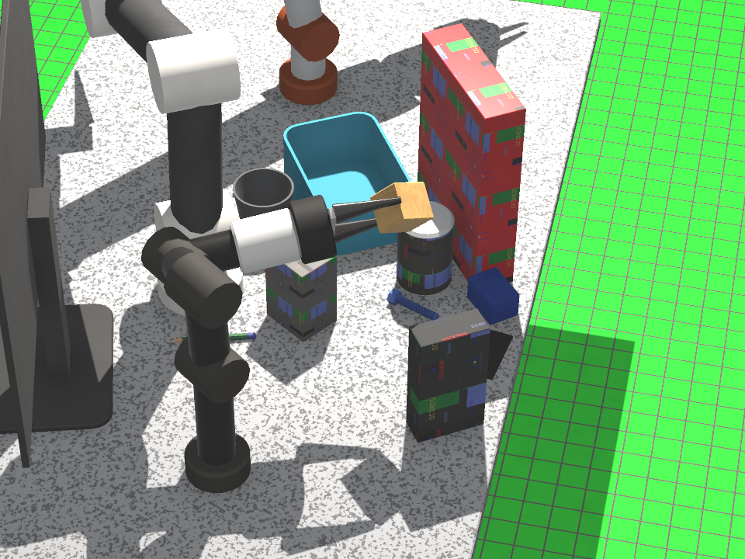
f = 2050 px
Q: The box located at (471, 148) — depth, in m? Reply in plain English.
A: 2.61 meters.
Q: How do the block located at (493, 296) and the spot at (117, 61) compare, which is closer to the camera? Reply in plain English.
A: The block located at (493, 296) is in front.
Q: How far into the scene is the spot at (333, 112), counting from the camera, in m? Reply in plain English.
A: Somewhere near 3.02 meters.
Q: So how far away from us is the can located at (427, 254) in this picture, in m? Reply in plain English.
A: Its depth is about 2.67 meters.
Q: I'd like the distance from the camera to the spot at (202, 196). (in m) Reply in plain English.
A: It's about 2.57 meters away.
